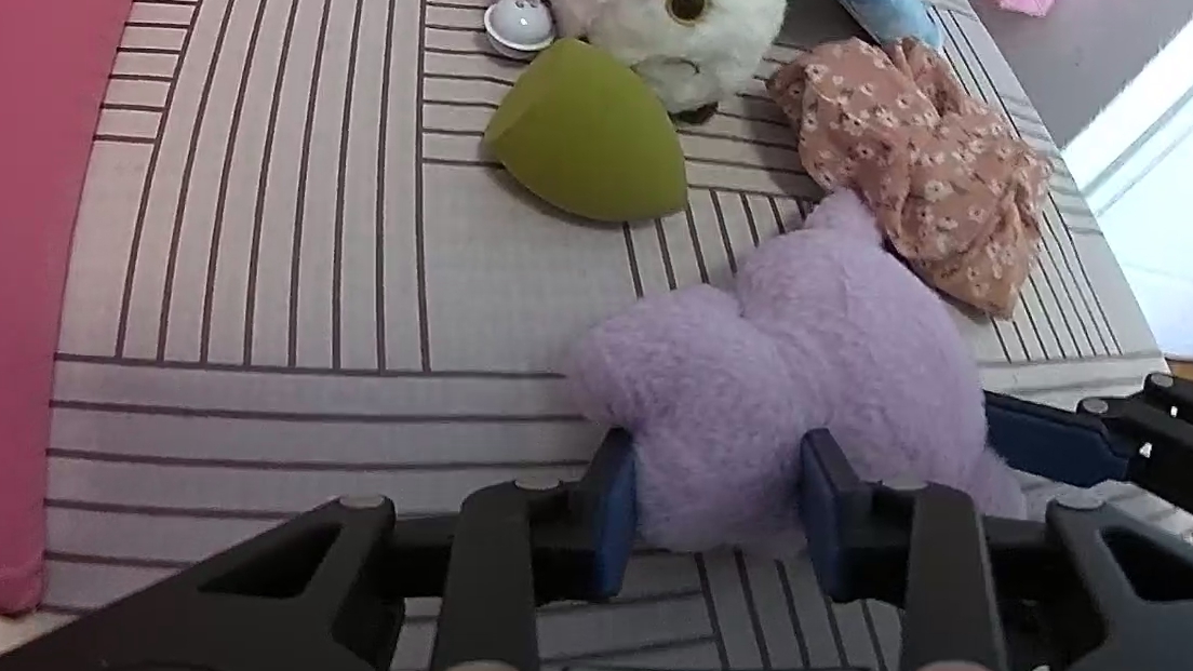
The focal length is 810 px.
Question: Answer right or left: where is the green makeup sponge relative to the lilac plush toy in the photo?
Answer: left

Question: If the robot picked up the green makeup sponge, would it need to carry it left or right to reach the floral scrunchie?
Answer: right

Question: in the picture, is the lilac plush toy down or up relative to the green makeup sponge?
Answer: down

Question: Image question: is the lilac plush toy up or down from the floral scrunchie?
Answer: down

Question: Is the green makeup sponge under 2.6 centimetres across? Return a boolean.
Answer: false

